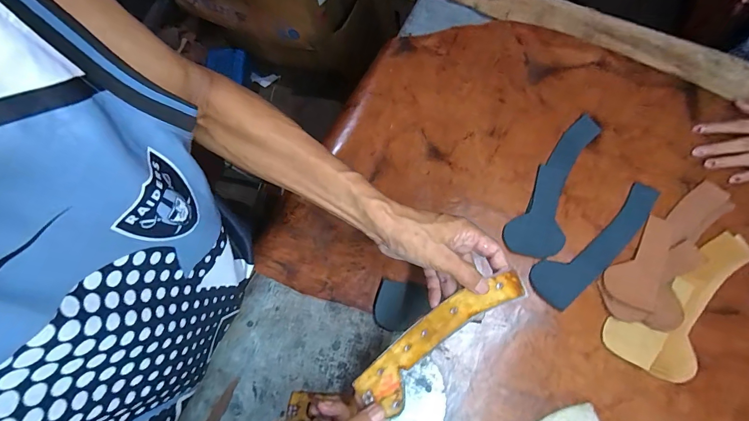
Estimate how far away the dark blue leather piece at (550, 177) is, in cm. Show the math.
Edge pixels: (595, 121), (517, 254)
Actual span ≈ 20.4 cm
Span in pixels = √((595 - 517)² + (254 - 121)²) = 154 px
Focal length ≈ 370 px
Distance = focal length · actual span / span in pixels = 370 · 20.4 / 154 = 49.0 cm
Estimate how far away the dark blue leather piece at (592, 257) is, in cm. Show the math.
Edge pixels: (539, 296), (651, 187)
Actual span ≈ 19.5 cm
Span in pixels = √((651 - 539)² + (296 - 187)²) = 156 px
Distance = focal length · actual span / span in pixels = 370 · 19.5 / 156 = 46.2 cm
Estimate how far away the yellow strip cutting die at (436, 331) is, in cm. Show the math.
Edge pixels: (369, 403), (509, 271)
Actual span ≈ 19.3 cm
Span in pixels = √((509 - 369)² + (403 - 271)²) = 192 px
Distance = focal length · actual span / span in pixels = 370 · 19.3 / 192 = 37.2 cm
